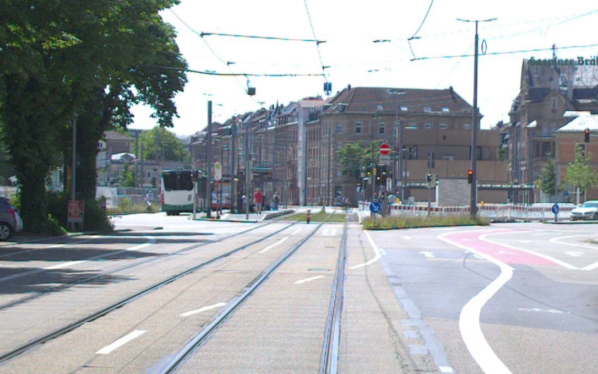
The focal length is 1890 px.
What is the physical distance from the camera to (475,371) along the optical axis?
673 inches

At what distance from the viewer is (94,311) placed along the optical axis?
81.2 feet

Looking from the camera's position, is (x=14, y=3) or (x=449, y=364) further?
(x=14, y=3)

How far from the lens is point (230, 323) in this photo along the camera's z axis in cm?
2312

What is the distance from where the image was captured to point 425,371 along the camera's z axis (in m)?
17.0

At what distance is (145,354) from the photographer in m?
18.3

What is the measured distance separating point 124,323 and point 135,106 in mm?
58465

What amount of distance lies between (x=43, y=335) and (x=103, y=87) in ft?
198

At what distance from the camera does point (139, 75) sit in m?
71.5

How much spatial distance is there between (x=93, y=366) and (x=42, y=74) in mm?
47828

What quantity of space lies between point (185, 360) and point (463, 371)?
2630 mm

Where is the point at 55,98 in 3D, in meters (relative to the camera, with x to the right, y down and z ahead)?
(-8.88, -3.20, 69.36)

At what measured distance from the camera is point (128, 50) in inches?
2656

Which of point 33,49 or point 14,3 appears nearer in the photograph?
point 14,3

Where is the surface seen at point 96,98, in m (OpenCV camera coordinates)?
(-7.59, -3.28, 71.31)

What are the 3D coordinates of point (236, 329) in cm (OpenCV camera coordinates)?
(-72, 162, 2163)

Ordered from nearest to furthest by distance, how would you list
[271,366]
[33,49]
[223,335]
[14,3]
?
[271,366]
[223,335]
[14,3]
[33,49]

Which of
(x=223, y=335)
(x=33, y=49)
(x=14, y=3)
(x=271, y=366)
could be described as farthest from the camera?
(x=33, y=49)

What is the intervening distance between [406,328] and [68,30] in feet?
121

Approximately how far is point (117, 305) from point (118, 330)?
4659 millimetres

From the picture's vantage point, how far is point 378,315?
2432 cm

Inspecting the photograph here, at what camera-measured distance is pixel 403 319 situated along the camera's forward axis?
78.0 ft
